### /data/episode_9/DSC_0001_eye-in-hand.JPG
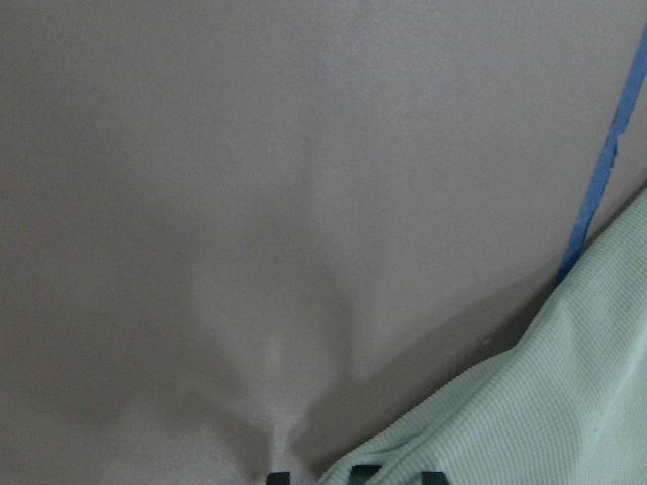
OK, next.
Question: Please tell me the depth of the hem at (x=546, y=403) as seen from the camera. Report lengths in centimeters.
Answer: 18.2

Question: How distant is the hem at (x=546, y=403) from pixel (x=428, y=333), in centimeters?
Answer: 5.4

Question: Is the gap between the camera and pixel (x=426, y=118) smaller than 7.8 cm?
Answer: no

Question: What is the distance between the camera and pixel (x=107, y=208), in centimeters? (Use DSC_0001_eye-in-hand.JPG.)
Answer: 13.4

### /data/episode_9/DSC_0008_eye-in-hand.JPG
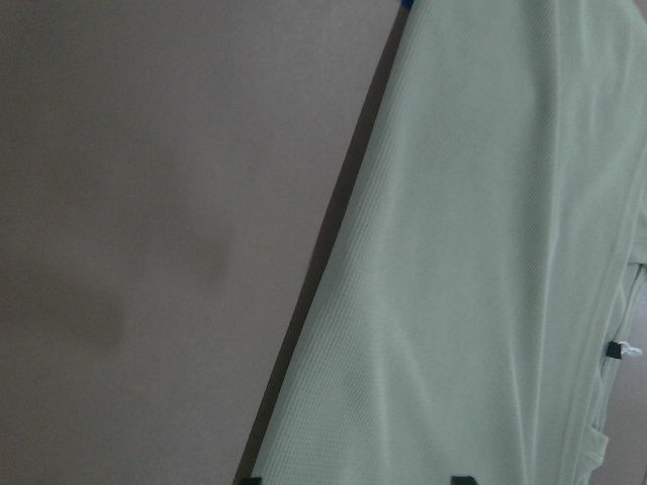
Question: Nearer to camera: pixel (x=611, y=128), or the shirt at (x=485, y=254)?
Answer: shirt at (x=485, y=254)

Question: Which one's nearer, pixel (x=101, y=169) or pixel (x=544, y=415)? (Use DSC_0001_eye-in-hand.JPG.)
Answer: pixel (x=101, y=169)

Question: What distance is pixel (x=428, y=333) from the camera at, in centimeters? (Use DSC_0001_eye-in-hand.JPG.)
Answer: 18.1

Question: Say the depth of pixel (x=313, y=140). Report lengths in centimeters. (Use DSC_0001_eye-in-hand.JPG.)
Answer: 15.5

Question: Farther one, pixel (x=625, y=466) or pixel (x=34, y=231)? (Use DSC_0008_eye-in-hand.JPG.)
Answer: pixel (x=625, y=466)

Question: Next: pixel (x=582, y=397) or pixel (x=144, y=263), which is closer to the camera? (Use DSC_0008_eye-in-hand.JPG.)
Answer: pixel (x=144, y=263)

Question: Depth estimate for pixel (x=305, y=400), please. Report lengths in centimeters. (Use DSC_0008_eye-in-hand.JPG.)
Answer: 24.2

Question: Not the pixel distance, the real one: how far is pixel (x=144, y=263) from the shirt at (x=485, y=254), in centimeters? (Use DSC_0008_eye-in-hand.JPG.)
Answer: 21.0

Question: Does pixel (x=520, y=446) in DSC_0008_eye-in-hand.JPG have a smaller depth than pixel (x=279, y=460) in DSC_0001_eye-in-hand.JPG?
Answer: no

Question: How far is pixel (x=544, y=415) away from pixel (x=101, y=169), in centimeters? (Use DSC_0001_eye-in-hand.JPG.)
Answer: 17.8

